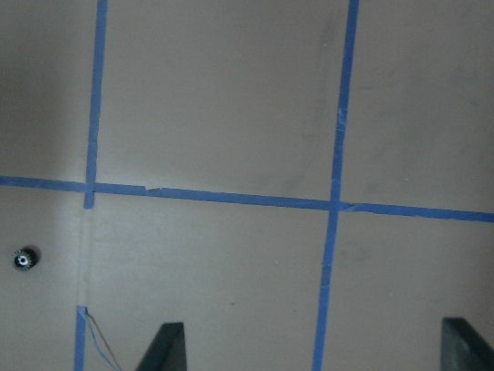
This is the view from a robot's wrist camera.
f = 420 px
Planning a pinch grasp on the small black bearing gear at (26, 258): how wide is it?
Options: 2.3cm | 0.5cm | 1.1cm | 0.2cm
2.3cm

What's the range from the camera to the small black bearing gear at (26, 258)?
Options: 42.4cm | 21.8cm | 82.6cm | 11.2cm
42.4cm

